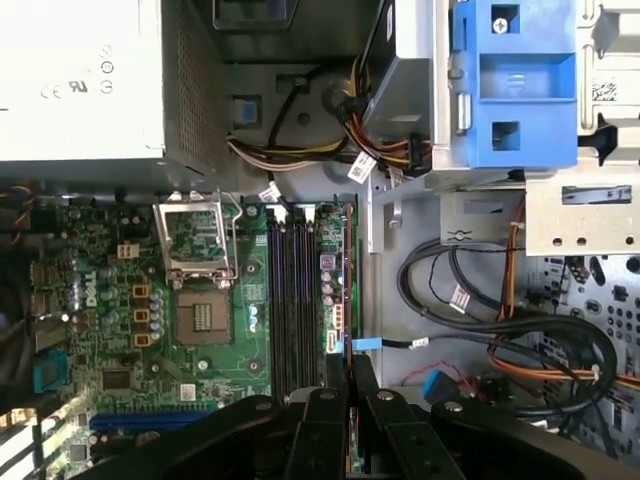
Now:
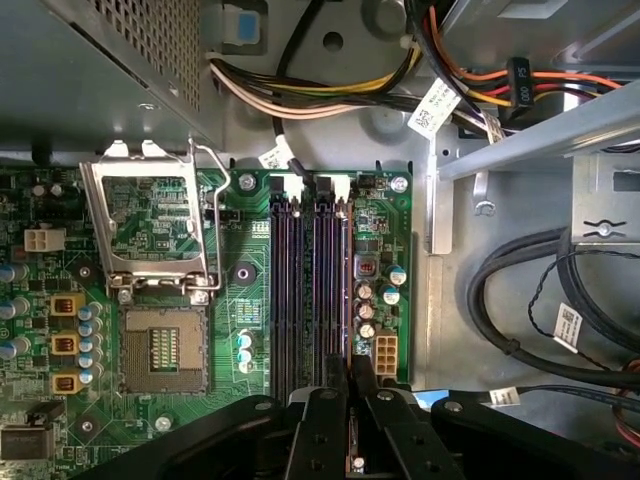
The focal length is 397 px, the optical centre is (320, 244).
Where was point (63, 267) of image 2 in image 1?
[138, 267]
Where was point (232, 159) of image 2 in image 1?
[242, 196]
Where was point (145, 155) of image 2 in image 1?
[191, 199]
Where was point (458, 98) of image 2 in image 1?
[375, 161]
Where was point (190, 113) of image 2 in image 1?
[220, 177]
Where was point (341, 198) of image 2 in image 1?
[310, 220]
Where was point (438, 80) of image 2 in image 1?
[362, 151]
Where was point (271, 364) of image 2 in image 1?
[270, 326]
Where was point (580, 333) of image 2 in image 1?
[469, 301]
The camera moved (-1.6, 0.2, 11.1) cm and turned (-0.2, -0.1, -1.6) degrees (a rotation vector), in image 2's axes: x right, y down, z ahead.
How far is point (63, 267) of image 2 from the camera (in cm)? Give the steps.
Same point in image 1: (138, 267)
Lens distortion: small
Without the rotation = (138, 267) rotated by (0.2, 0.1, 1.6) degrees = (138, 261)
Shift in x = 138 - 63 = 75 px
Pixels from centre = 138 - 320 = -182 px
Depth = (focal length · move right - pixels from centre · move ahead) / shift = (397 · (-1.6) - (-182) · 11.1) / 75 = (-635.2 - (-2020.2)) / 75 = 1385 / 75 = 18.5 cm
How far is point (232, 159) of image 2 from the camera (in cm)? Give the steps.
Same point in image 1: (242, 196)
Lens distortion: small
Without the rotation = (242, 196) rotated by (0.2, 0.1, 1.6) degrees = (244, 192)
Shift in y = 192 - 159 = 33 px
Pixels from centre = 192 - 244 = -52 px
Depth = (focal length · move down - pixels from centre · move ahead) / shift = (397 · 0.2 - (-52) · 11.1) / 33 = (79.4 - (-577.2)) / 33 = 656.6 / 33 = 19.9 cm
